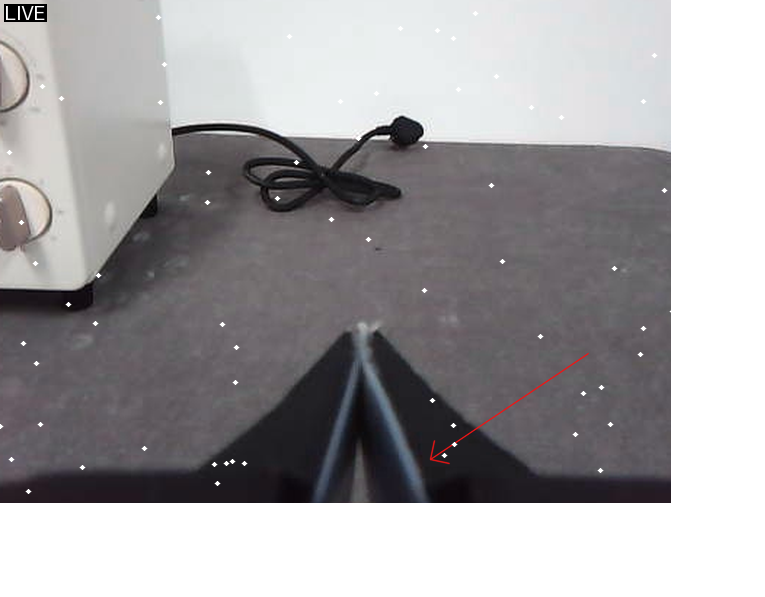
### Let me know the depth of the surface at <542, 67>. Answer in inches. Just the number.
28.5

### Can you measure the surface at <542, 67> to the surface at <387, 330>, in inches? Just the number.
17.7

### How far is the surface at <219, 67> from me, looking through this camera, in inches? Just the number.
28.6

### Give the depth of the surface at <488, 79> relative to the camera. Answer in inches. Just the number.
28.8

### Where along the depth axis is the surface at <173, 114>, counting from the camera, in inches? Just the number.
29.6

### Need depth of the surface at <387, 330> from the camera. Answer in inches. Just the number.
16.4

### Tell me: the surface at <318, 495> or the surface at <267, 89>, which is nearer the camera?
surface at <318, 495>

